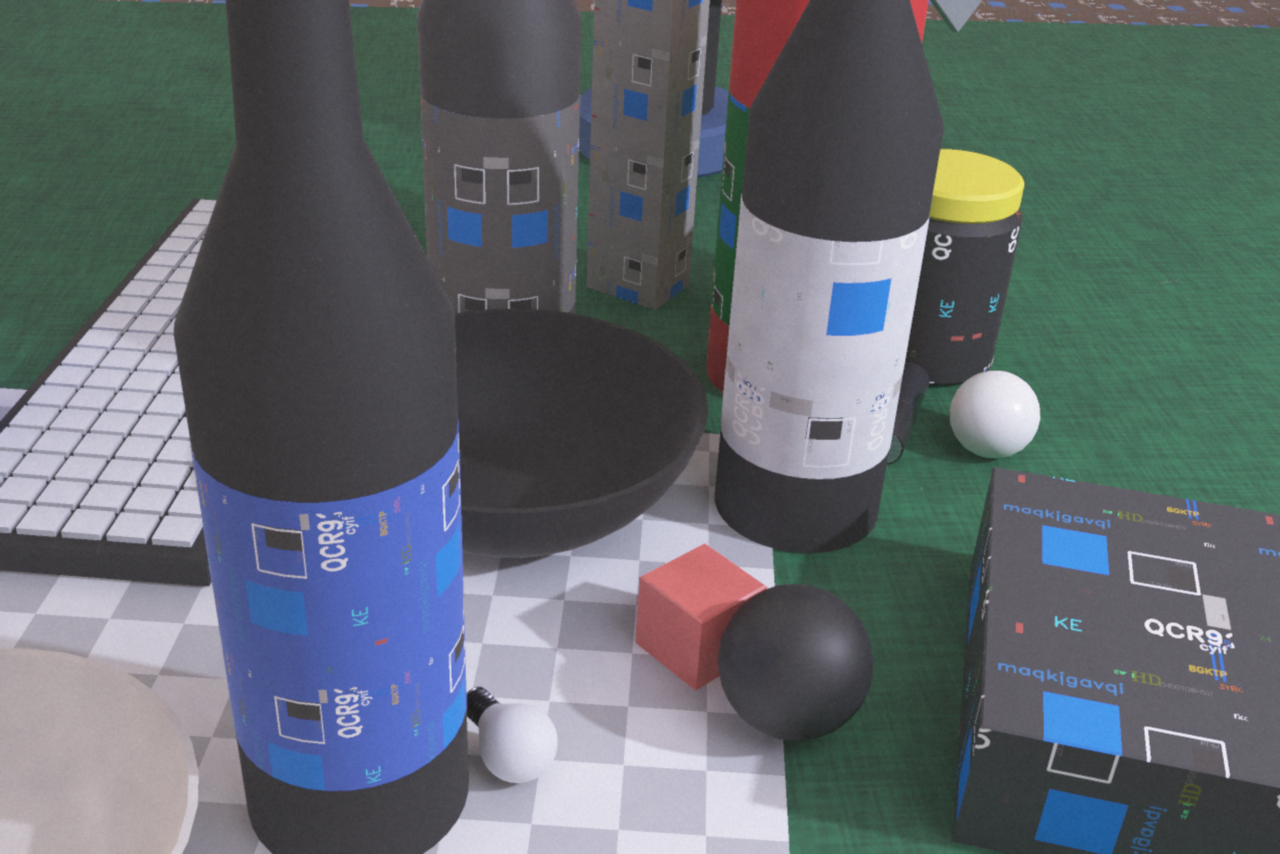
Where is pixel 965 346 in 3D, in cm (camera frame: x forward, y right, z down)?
(71.8, 17.0, -4.2)

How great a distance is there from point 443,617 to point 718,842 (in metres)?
0.130

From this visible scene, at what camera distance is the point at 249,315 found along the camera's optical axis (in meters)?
0.347

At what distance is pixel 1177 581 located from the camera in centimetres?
51.2

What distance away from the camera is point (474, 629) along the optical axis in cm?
55.3

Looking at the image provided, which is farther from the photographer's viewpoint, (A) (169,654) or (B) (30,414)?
(B) (30,414)

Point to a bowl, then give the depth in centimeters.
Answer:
(565,428), 66.4 centimeters

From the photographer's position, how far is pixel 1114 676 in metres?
0.466

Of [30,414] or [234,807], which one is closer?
[234,807]

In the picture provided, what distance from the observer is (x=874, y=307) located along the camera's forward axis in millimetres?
544

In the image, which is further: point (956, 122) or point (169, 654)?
point (956, 122)

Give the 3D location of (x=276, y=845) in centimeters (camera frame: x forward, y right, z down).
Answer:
(45.0, -11.9, 13.7)

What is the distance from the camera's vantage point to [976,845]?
47.1cm

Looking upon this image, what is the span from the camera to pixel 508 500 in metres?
0.622

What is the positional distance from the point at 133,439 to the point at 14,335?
0.163m

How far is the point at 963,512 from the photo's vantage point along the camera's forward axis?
25.18 inches

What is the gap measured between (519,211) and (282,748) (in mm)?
310

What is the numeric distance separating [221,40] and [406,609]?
0.920m

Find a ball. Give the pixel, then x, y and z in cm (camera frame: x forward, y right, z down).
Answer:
(994, 414), at (65.3, 16.9, -0.6)
